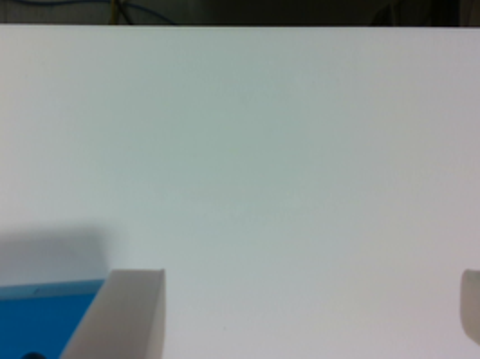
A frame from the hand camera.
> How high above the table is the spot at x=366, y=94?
0 millimetres
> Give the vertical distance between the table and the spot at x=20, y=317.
29 millimetres
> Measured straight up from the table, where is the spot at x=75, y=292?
23 millimetres
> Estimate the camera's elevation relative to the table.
302 millimetres
